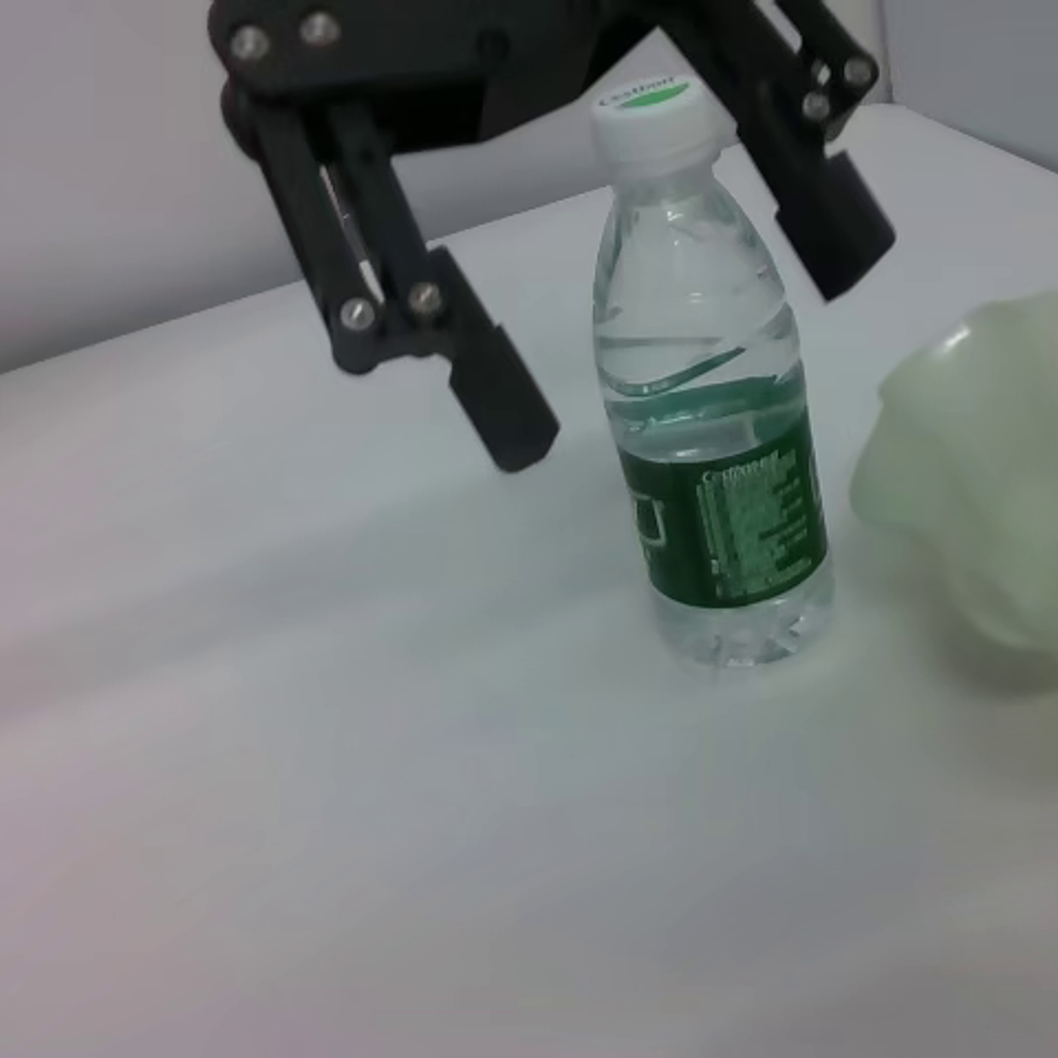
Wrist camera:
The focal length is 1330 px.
From one end to the other, the bottle is roughly 7.0 inches.
From the image, the width of the bottle is estimated at 2.3 inches.
